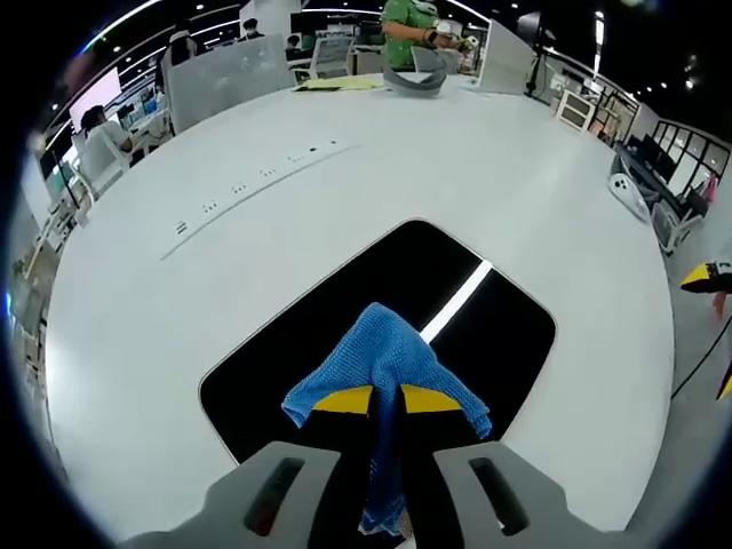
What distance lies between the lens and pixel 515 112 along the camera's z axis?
57.0 cm

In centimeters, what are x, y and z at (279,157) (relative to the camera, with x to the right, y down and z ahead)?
(-13.9, -17.1, 28.6)

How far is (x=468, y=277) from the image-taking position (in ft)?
0.591

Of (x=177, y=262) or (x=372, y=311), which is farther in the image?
(x=177, y=262)

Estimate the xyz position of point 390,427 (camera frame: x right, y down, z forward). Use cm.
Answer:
(0.5, 6.9, 9.9)

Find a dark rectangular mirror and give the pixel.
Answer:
[403, 270]

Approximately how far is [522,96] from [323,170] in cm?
148.4

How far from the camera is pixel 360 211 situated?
223 millimetres

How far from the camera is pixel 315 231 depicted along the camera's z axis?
0.207 metres

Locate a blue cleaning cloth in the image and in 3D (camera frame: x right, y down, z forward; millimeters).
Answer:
(383, 355), at (2, 38, 117)

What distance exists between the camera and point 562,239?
0.223 metres

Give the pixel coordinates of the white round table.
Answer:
[149, 309]

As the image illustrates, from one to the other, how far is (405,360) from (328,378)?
39mm

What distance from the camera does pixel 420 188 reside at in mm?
249

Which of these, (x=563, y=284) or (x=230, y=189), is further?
(x=230, y=189)

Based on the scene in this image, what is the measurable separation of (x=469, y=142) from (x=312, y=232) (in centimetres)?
31.3

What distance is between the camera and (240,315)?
0.159 m

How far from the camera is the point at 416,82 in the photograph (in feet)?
1.521

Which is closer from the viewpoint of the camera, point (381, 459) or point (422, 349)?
point (381, 459)
